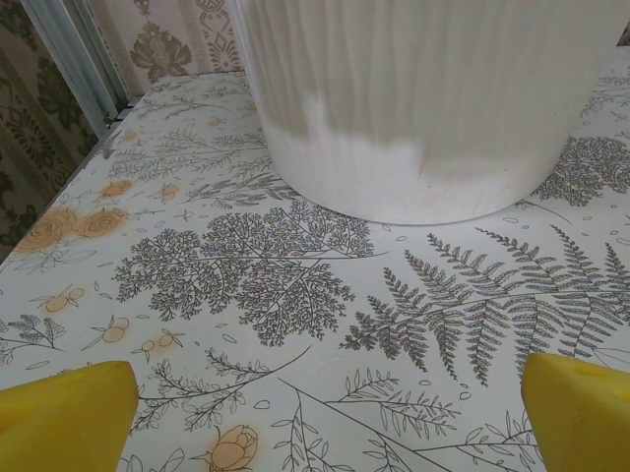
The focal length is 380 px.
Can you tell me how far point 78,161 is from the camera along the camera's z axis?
1.359ft

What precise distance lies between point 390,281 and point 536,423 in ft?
0.400

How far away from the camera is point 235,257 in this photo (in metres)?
0.231

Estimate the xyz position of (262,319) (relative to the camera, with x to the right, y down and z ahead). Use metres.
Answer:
(-0.029, 0.043, 0.198)

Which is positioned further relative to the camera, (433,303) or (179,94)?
(179,94)

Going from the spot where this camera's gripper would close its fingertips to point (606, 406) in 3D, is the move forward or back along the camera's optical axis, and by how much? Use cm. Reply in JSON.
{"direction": "back", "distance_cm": 2.8}

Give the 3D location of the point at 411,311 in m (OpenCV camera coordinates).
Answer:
(0.047, 0.038, 0.193)

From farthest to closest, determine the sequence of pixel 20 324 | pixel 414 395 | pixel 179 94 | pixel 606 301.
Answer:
pixel 179 94 > pixel 20 324 > pixel 606 301 > pixel 414 395

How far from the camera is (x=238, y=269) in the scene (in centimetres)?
22.4

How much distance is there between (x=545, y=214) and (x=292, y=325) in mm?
167

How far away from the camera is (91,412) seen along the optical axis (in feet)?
0.258

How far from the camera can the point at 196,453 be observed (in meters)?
0.155

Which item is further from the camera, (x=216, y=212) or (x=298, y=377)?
(x=216, y=212)

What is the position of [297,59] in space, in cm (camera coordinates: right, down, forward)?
(-1.0, -8.4, 18.1)

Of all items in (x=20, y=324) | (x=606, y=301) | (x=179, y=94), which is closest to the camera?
(x=606, y=301)

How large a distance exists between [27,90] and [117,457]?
398mm

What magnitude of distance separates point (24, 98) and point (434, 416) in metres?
0.426

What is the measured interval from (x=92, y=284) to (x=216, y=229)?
79mm

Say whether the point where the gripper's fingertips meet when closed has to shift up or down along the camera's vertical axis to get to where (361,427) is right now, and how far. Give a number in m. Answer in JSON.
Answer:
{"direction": "down", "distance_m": 0.044}

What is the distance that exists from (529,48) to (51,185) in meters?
0.417

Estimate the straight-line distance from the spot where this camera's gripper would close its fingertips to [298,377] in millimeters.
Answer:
87

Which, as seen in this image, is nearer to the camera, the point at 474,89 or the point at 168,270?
the point at 474,89

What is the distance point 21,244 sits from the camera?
259mm

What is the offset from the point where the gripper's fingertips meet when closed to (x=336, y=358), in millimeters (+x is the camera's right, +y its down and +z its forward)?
(7, 23, 85)

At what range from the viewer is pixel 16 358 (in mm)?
195

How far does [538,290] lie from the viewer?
0.637 feet

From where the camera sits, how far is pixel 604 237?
21.5cm
